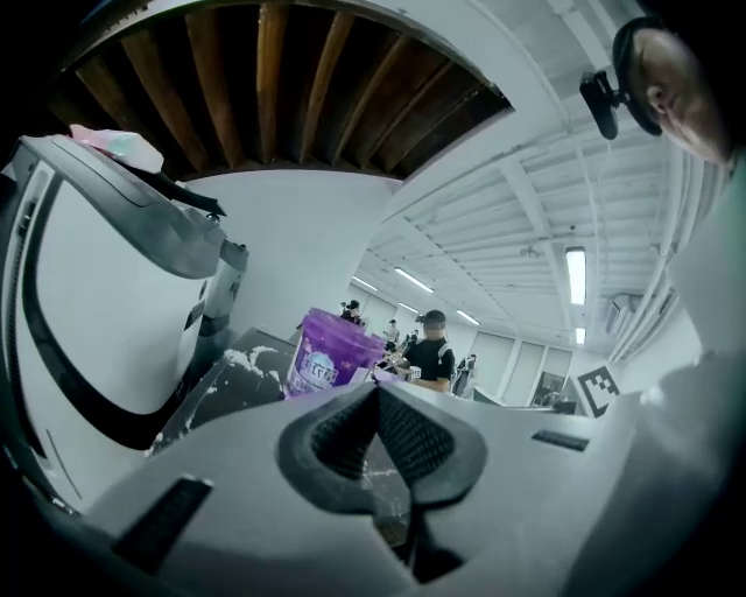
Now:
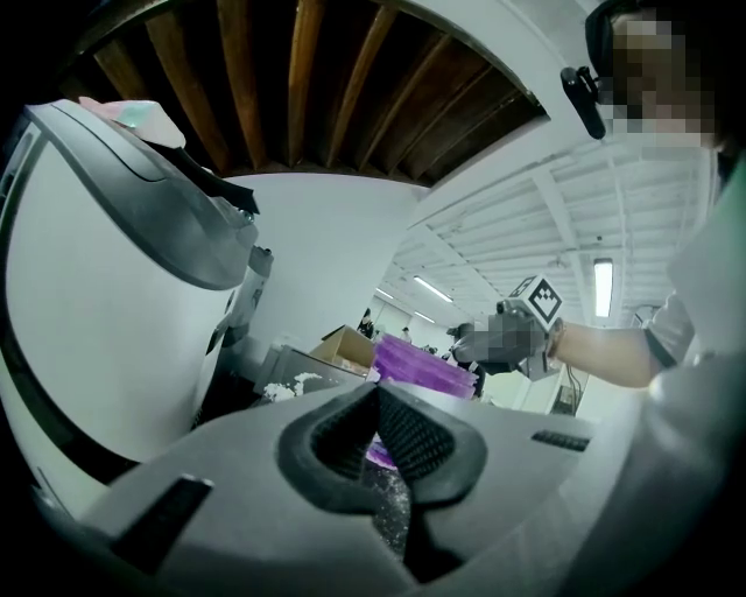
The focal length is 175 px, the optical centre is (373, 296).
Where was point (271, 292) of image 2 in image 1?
[248, 285]
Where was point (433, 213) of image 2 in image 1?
[407, 205]
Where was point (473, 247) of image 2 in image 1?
[450, 238]
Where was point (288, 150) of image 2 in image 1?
[262, 150]
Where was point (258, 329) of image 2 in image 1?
[237, 321]
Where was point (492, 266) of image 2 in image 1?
[469, 256]
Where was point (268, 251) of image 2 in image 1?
[243, 246]
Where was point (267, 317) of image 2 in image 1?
[247, 310]
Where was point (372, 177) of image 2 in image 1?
[345, 172]
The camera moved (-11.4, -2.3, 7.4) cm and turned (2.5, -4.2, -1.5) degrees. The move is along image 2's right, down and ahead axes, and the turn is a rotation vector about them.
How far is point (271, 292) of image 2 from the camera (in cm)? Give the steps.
Match in image 1: (248, 285)
Lens distortion: too large to triangulate
Depth by eye ≈ 121.3 cm
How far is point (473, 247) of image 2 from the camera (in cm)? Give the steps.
Match in image 1: (450, 238)
Lens distortion: too large to triangulate
Depth by eye ≈ 234.2 cm
